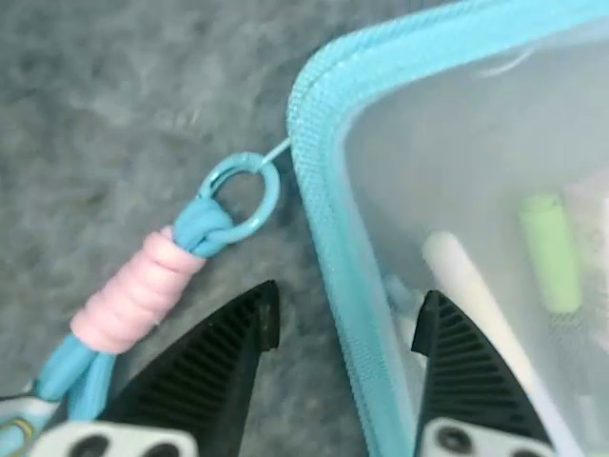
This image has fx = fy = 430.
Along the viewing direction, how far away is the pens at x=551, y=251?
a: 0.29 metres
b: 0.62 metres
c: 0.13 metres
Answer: c
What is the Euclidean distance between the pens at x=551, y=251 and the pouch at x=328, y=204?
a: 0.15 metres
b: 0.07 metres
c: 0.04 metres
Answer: b
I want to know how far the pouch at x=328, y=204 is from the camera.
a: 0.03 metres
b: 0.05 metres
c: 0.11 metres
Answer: c
